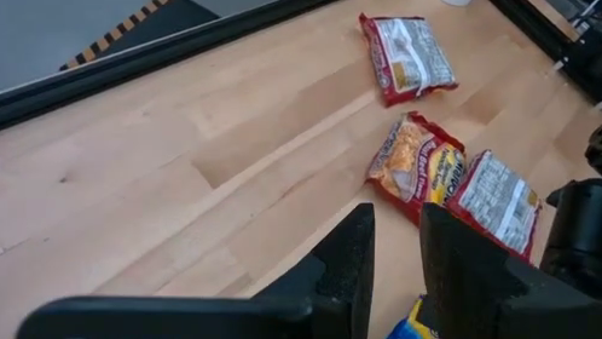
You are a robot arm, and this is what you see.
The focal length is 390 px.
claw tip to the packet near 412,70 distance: 43.6 centimetres
